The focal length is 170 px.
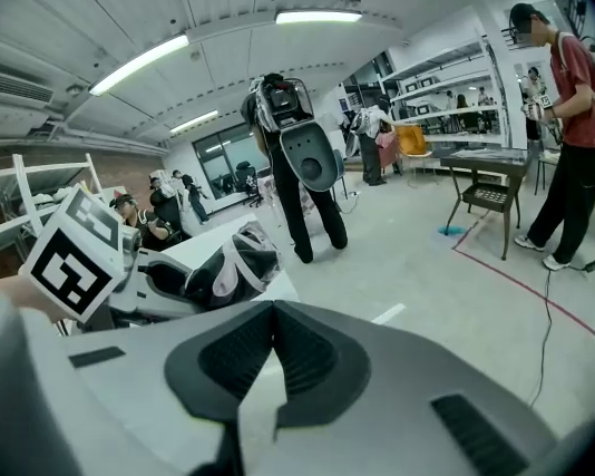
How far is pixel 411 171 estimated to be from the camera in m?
2.937

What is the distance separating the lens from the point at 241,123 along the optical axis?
3843mm

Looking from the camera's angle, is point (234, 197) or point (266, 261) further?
point (234, 197)

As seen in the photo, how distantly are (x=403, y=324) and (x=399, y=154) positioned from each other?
10.565 feet

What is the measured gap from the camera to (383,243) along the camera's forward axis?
4.825ft

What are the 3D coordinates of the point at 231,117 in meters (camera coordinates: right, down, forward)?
(-1.762, -3.297, 3.687)

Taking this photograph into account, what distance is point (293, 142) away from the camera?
0.915 meters

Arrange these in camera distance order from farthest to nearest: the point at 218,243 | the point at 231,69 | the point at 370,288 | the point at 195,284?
the point at 231,69 → the point at 370,288 → the point at 218,243 → the point at 195,284

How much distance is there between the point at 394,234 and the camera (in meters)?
1.519

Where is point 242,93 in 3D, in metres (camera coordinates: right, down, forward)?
(-1.158, -3.223, 2.814)

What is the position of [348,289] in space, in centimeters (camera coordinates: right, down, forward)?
(36.3, 36.7, 117.8)

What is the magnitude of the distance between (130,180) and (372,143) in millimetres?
4853

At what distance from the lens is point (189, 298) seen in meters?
0.156

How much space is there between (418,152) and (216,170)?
4.507 m

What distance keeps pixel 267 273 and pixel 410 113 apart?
3.628 metres

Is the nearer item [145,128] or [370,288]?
[370,288]

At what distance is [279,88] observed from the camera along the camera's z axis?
792mm

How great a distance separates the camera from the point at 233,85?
259.6 centimetres

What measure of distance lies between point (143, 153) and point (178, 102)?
69.16 inches

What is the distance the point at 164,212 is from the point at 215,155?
311.0cm

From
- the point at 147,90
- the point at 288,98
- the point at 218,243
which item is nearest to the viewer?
the point at 218,243

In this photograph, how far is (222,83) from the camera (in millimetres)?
2342
